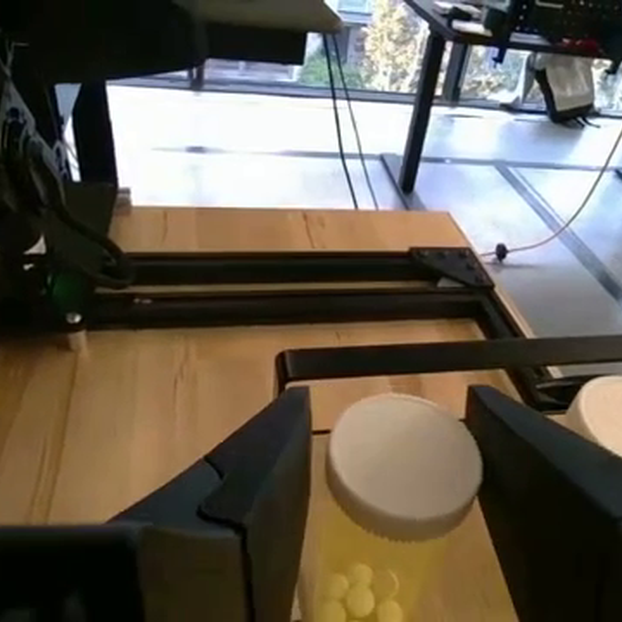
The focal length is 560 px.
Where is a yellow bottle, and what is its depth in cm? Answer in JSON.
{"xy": [405, 467], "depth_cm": 9.3}
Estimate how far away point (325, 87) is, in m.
3.483
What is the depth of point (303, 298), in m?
0.446
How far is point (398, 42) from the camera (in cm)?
329.7
